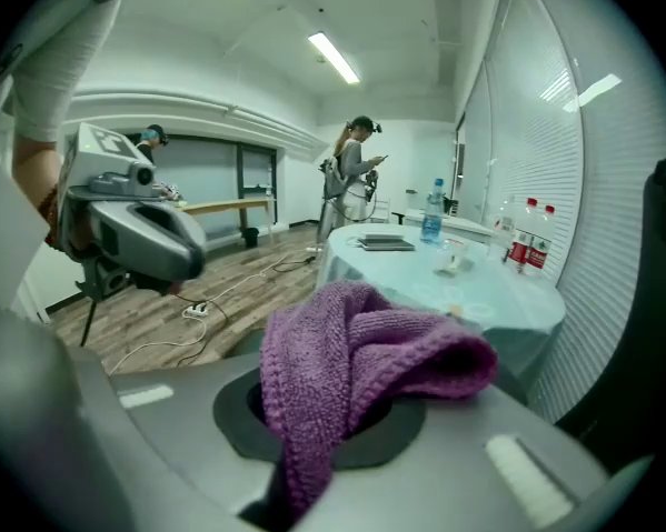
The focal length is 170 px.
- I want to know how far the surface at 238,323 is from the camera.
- 110 cm
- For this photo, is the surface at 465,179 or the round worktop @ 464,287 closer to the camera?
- The round worktop @ 464,287
